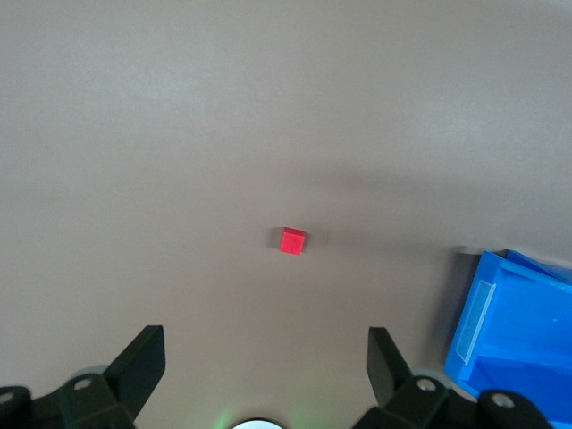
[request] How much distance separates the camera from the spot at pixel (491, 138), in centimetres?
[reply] I'd estimate 57.4 cm.
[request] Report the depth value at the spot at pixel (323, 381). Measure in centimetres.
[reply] Looks like 68.6 cm.
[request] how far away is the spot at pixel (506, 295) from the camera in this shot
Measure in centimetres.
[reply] Approximately 64.1 cm.
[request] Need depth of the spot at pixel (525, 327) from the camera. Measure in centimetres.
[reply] Depth: 66.1 cm.
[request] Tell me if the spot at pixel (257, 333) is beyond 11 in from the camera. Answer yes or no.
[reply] yes
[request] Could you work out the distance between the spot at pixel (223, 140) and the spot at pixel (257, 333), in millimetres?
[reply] I'd say 360 mm.
